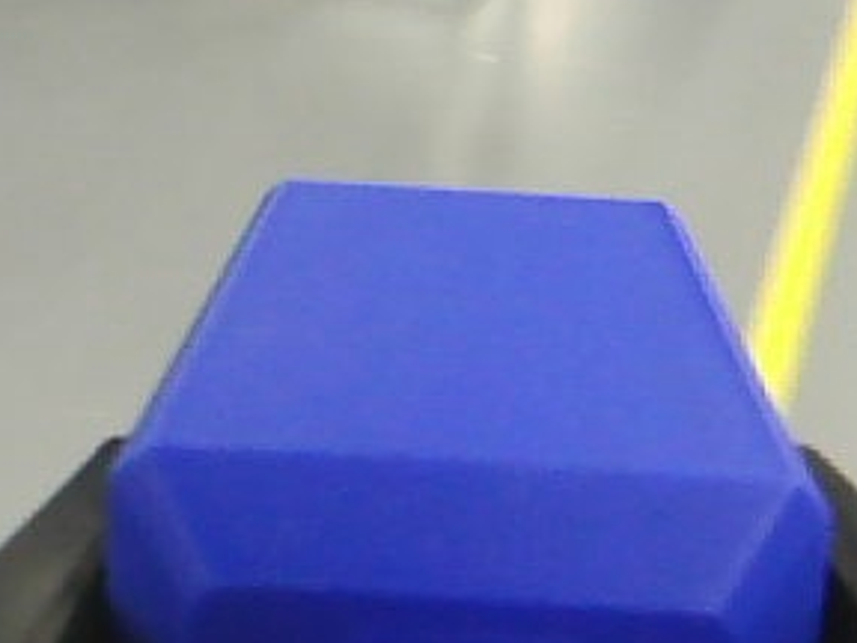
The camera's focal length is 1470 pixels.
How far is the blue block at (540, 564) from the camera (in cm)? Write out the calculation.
True span ≈ 4.5 cm
Opposite edges: (111, 564), (825, 564)
Span in the image = 825 − 111 = 714 px
Distance from the camera = focal length × true span ÷ span in the image = 1470 × 4.5 ÷ 714 = 9.3 cm
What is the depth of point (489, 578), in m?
0.086
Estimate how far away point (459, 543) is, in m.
0.088
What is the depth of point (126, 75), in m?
2.449
